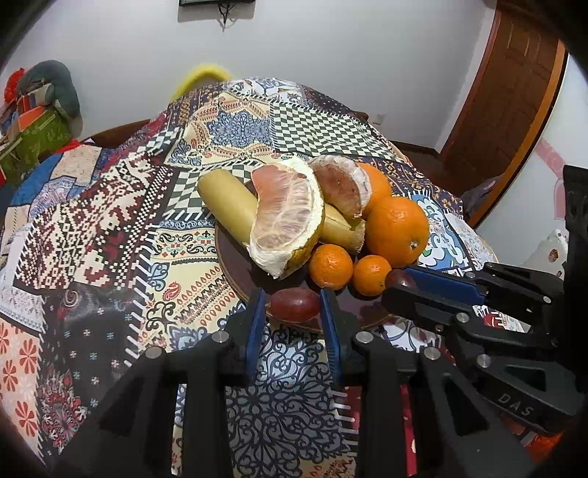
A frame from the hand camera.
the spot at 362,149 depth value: 39cm.
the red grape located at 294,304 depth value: 11cm.
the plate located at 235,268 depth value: 17cm.
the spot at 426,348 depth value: 7cm.
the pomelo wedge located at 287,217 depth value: 15cm.
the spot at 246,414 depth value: 11cm.
